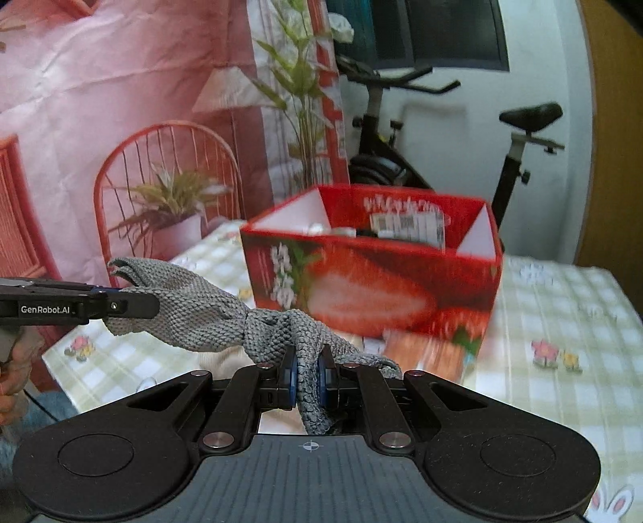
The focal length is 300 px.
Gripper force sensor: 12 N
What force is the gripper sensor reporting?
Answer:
The gripper force sensor reads 12 N.
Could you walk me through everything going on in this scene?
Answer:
A black gripper holds a twisted grey knitted cloth above a table with a green and white checked cover. An open box with strawberries printed on it sits on the table, in front of a pink printed backdrop showing chairs and plants. An exercise bike stands against the wall in the background.
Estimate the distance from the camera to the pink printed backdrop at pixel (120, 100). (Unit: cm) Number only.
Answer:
46.9
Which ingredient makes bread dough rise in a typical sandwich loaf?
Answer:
Yeast
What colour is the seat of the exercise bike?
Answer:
The bike's seat is black.
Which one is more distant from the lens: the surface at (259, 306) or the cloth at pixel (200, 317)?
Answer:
surface at (259, 306)
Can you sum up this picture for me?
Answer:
A robotic gripper is grasping a piece of fabric over a table in a room with a box and an exercise bike.
